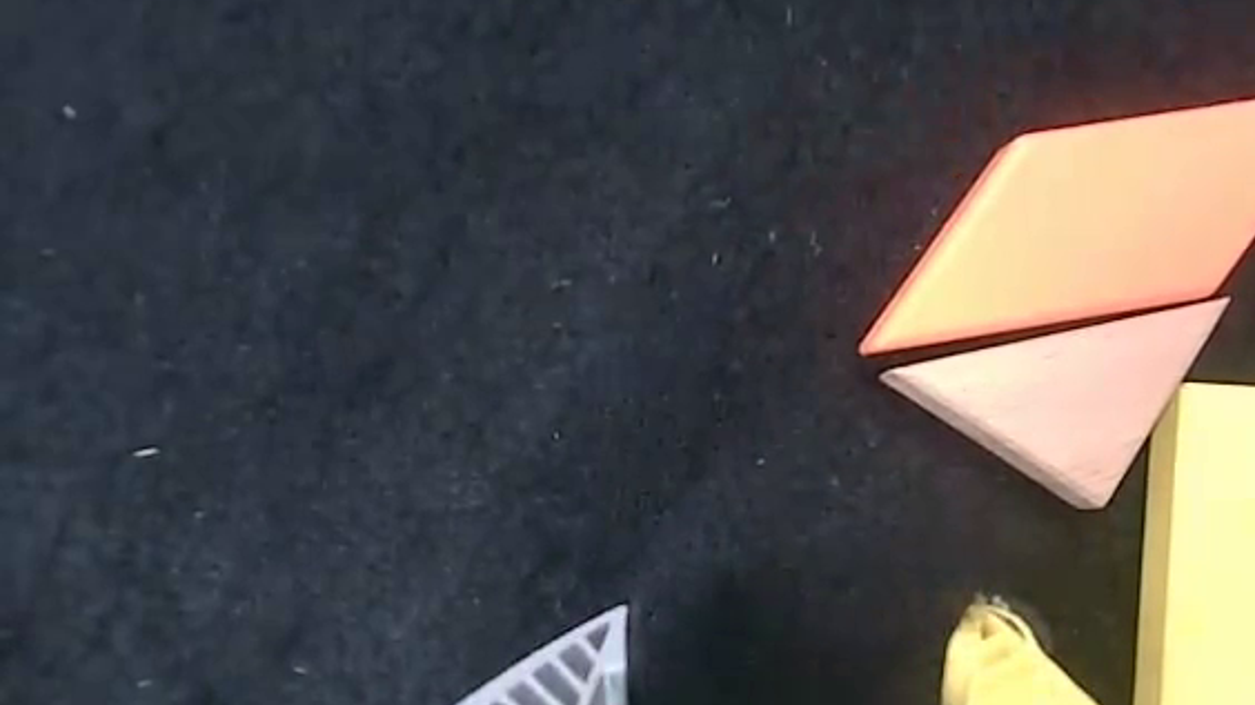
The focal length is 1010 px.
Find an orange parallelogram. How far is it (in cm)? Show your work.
Position in the image: (1104, 219)
Opposite edges: (1091, 125), (1121, 311)
Span in pixels = sqrt((1121 - 1091)**2 + (311 - 125)**2) = 188 px
True span ~ 2.5 cm
Distance = focal length * true span / span in pixels = 1010 * 2.5 / 188 = 13.4 cm
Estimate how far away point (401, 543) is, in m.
0.14
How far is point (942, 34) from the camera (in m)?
0.14
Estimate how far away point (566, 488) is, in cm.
13.9
